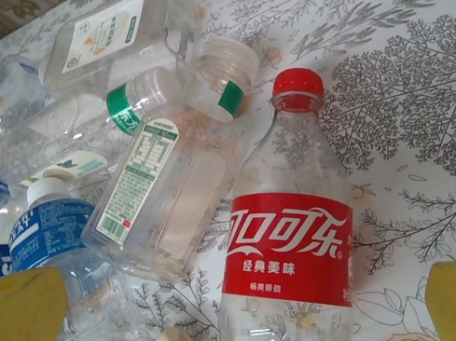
Query: Looking at this image, is the white label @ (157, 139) placed to the right or the left of the Coca-Cola bottle?
1) right
2) left
Result: 2) left
Query: Take the Coca-Cola bottle as the reference point: in the frame, is the white label up or down from it?
1) down
2) up
Result: 2) up
